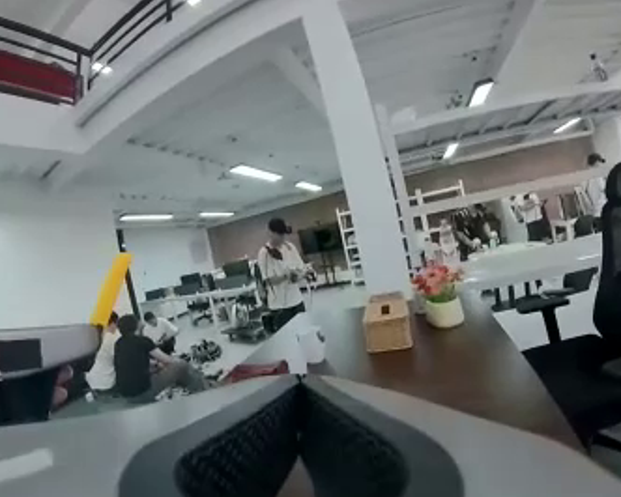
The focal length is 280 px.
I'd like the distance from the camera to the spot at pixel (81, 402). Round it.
Approx. 207 centimetres.
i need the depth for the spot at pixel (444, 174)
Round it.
Approx. 472 centimetres.
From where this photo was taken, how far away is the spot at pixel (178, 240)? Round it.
Approx. 527 centimetres.
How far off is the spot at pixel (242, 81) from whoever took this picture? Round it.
Approx. 213 centimetres.
